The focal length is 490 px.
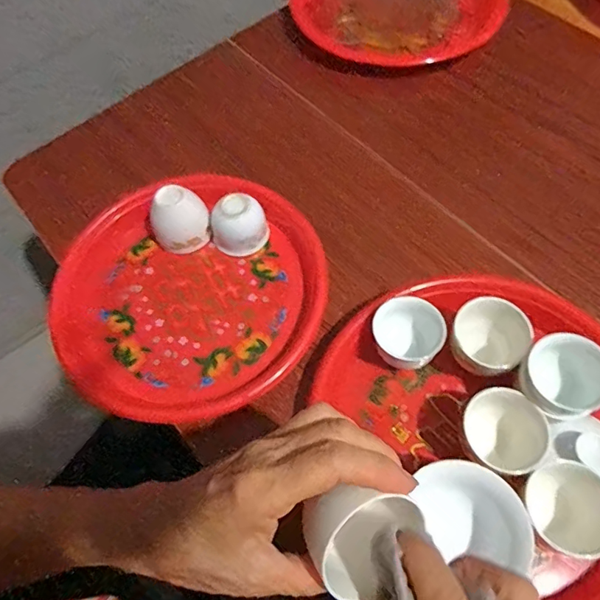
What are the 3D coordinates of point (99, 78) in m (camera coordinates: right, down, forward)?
(-0.316, -0.349, 0.771)

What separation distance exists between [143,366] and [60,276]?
11.7 centimetres

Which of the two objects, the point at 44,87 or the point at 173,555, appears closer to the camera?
the point at 173,555

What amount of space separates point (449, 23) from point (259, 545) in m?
0.598

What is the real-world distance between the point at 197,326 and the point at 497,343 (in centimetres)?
25.7

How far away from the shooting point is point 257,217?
1.477ft

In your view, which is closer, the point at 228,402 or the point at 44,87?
the point at 228,402

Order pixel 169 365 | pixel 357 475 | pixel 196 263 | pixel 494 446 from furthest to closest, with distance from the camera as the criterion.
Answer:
pixel 196 263
pixel 169 365
pixel 494 446
pixel 357 475

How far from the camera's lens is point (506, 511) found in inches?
12.32

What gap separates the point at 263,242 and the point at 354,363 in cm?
14.9

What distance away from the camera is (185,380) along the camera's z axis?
0.413m

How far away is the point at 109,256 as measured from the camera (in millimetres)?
467

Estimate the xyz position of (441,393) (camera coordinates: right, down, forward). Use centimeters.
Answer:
(11.4, 7.6, 39.5)

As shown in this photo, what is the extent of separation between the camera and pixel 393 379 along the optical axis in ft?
1.324

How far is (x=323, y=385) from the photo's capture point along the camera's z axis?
385 mm

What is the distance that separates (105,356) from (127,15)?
0.571m

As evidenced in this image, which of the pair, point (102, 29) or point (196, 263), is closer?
point (196, 263)

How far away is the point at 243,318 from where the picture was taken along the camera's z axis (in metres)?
0.437

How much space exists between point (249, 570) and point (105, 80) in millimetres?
780

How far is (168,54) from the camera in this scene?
0.818 m

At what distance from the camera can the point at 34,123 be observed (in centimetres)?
74.3

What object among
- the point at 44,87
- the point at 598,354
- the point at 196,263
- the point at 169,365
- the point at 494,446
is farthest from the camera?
the point at 44,87

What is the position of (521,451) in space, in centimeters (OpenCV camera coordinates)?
(16.3, 11.1, 35.9)
